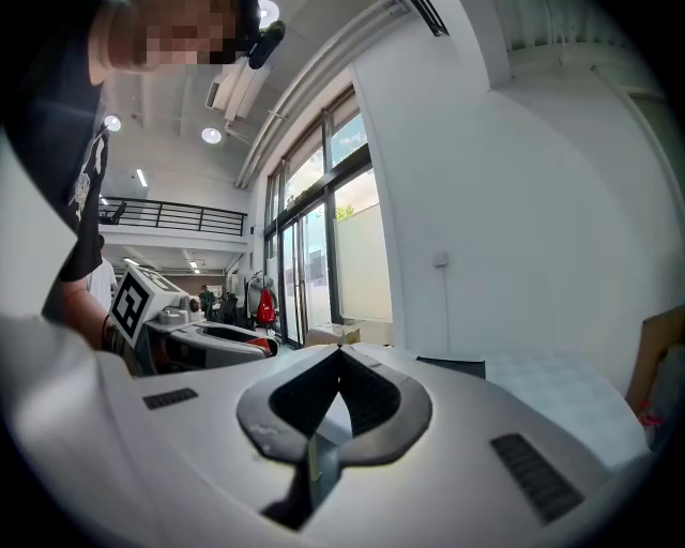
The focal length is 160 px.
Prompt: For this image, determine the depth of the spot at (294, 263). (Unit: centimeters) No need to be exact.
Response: 273

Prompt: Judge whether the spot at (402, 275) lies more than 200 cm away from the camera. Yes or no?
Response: no

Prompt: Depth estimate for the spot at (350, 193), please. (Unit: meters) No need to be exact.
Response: 1.98

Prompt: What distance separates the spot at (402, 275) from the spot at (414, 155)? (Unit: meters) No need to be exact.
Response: 0.91

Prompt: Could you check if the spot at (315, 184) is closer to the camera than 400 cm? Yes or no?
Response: yes

